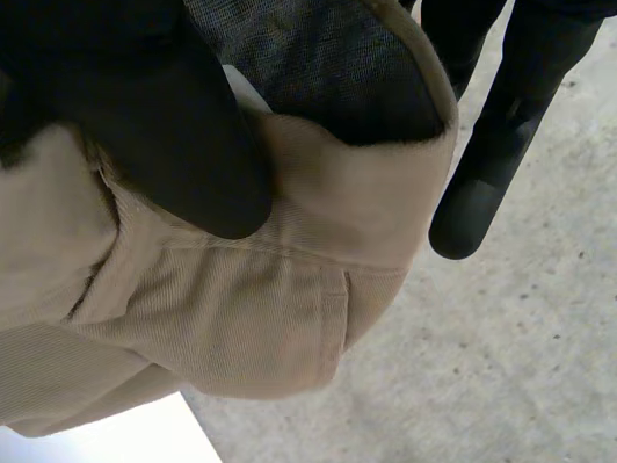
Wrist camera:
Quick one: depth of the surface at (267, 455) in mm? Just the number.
486

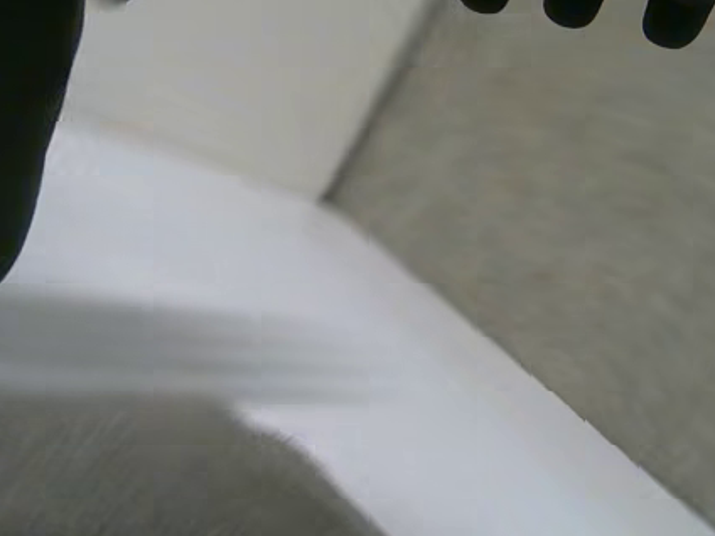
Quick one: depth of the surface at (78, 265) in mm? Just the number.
436

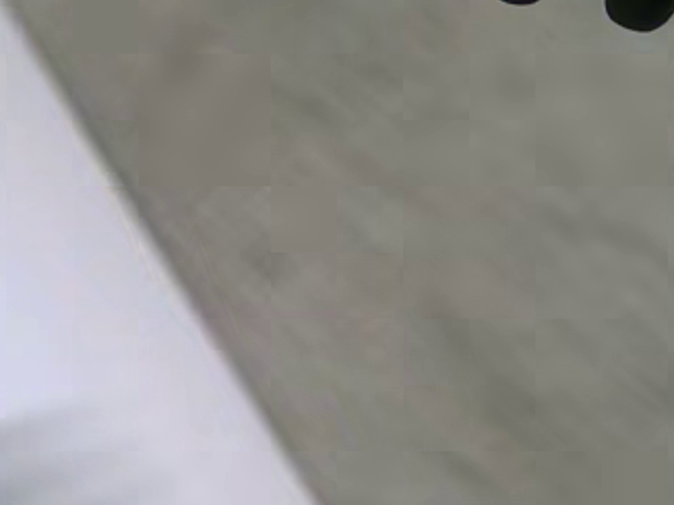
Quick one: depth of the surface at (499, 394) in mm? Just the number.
579

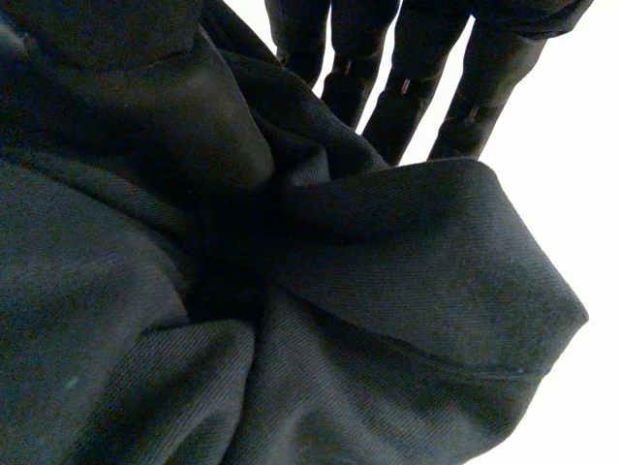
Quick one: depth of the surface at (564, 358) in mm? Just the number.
541

